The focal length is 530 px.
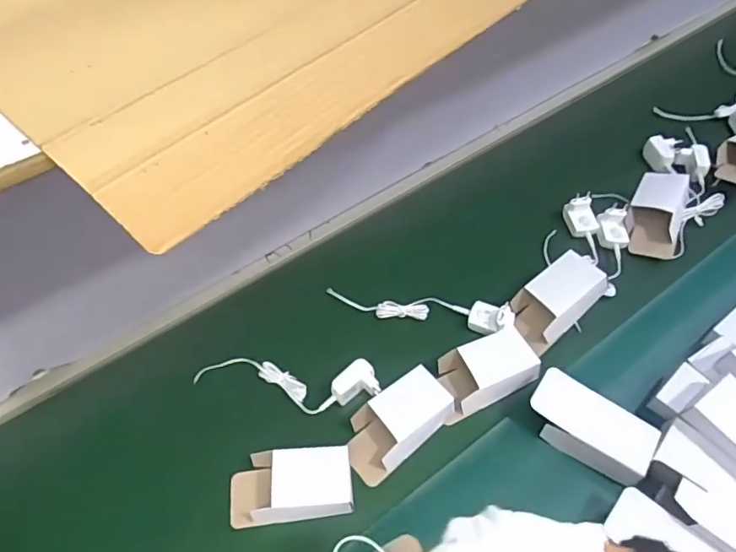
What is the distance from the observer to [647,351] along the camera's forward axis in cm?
71.8

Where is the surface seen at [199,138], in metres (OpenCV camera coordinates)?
(-0.108, -0.088, 0.339)

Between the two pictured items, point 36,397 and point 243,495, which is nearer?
point 243,495

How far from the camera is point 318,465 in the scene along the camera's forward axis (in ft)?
2.039

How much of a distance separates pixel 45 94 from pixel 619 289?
746mm

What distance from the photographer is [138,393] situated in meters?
0.715

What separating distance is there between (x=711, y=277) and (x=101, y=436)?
0.878m

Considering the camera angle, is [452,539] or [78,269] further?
[78,269]

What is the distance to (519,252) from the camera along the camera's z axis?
85.2 cm

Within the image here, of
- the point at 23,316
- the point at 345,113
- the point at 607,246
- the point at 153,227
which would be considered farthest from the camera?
the point at 607,246

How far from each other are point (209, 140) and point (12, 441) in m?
0.526

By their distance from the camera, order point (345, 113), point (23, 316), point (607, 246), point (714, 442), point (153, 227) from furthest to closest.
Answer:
point (607, 246) → point (23, 316) → point (714, 442) → point (345, 113) → point (153, 227)

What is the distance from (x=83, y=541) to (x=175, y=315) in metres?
0.312

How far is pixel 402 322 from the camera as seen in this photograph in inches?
30.48

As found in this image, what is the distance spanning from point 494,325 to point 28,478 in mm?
620

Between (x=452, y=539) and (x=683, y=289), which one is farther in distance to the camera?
(x=683, y=289)

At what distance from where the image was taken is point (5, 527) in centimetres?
61.4

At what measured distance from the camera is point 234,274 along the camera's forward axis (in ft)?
2.783

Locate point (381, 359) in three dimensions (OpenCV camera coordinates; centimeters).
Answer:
(1.9, 12.3, 77.1)

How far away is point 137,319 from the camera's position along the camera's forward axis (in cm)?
80.3

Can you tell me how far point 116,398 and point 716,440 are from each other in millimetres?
735

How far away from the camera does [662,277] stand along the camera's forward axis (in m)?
0.800

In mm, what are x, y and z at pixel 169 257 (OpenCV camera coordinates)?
(-301, -27, 800)
